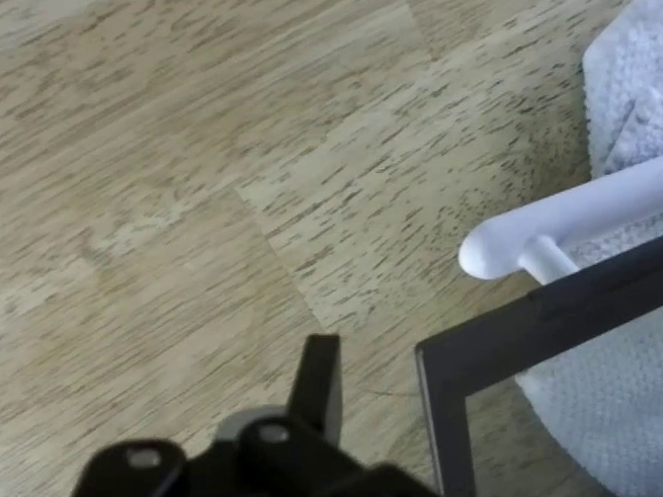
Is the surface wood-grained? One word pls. Yes
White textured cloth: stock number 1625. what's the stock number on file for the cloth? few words Stock number 1625
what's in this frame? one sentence A light wood-grain surface with a white textured cloth at the right, a white rounded bar and a dark frame corner in front of it, and black gripper parts at the bottom edge.
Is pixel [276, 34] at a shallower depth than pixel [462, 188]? Yep.
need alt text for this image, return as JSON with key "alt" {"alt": "Wrist camera view of a pale wooden surface with a white cloth, a white rod-like part and a dark angular frame on the right, and a black gripper at the bottom."}
